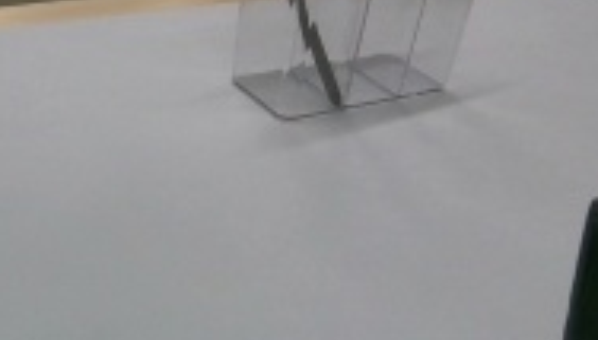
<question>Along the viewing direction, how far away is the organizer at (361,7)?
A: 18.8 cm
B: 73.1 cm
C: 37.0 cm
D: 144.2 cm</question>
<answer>C</answer>
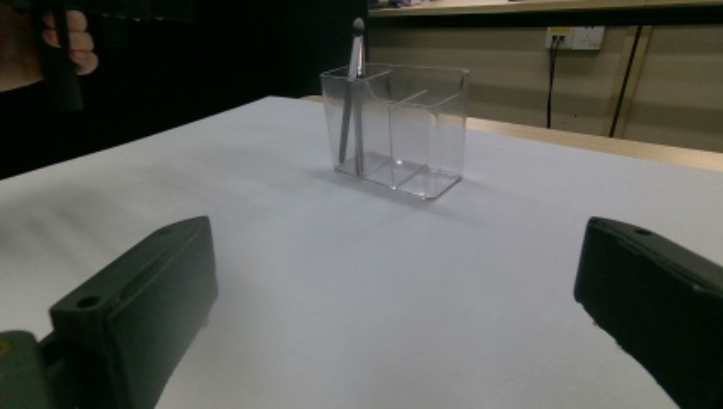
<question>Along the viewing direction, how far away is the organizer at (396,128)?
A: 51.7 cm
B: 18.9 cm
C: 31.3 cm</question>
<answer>C</answer>
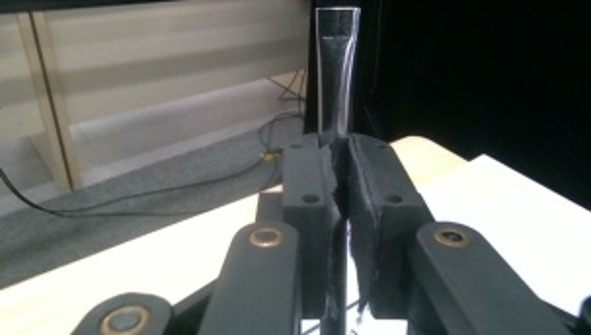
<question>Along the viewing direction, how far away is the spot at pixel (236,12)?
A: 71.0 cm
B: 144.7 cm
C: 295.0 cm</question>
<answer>B</answer>
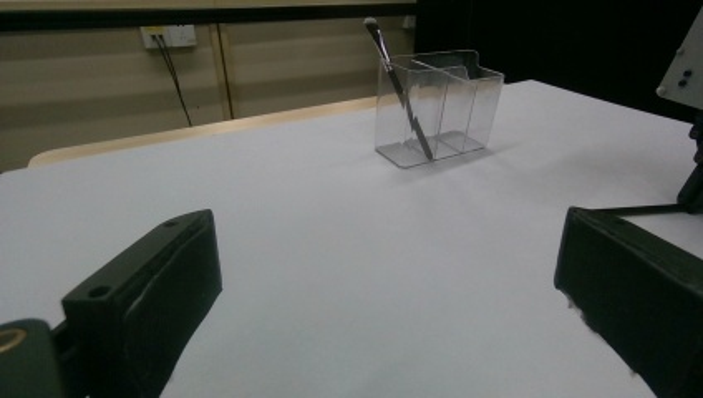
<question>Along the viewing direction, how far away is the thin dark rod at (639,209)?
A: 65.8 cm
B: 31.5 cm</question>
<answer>B</answer>
